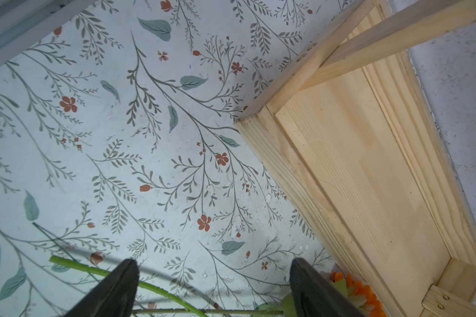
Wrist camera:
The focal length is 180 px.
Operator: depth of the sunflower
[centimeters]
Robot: 25.7 centimetres, roughly.
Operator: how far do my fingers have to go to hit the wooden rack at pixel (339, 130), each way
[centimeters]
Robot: Shift 18.0 centimetres to the right, 0.6 centimetres up and 20.5 centimetres forward.
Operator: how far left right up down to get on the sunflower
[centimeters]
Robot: Approximately 19.6 centimetres to the right and 18.0 centimetres down.
